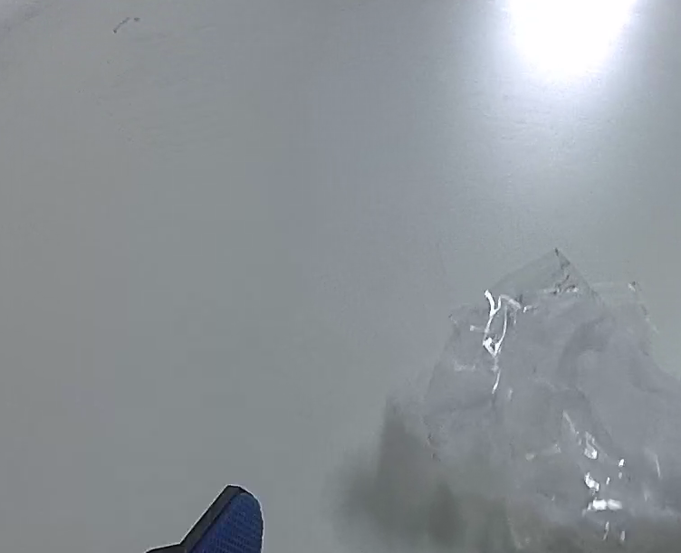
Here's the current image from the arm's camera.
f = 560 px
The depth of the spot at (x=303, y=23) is 45.8cm.
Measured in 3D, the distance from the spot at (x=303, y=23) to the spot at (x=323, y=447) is 39.8cm.
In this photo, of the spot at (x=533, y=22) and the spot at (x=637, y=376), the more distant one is the spot at (x=533, y=22).
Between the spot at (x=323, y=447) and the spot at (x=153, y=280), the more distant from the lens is the spot at (x=153, y=280).
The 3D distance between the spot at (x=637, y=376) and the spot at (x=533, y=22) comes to 44.4cm.
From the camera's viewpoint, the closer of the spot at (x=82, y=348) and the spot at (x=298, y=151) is the spot at (x=82, y=348).
